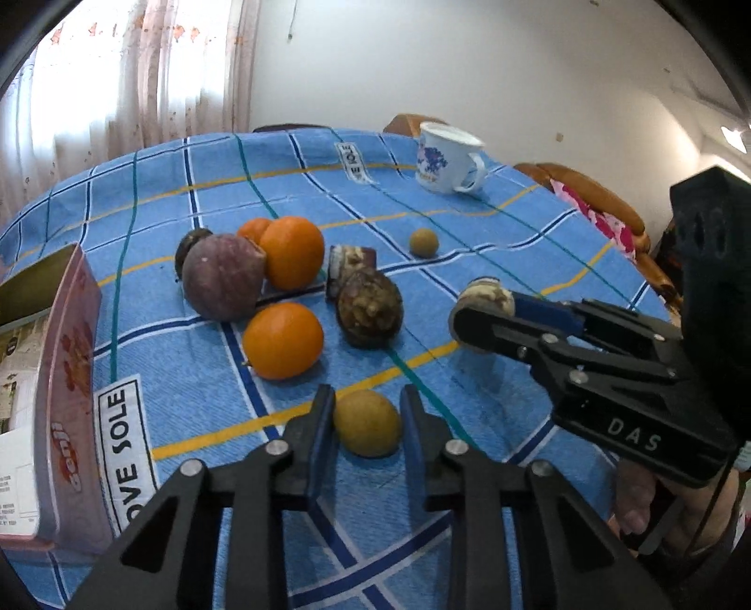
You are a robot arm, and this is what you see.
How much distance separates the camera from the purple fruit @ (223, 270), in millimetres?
131 millimetres
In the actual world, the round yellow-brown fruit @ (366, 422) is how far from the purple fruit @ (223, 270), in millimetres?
100 millimetres
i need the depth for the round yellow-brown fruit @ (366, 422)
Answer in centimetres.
10.2 centimetres
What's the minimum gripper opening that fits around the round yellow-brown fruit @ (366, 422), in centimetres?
2.4 centimetres
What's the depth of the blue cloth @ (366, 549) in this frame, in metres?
0.083 metres
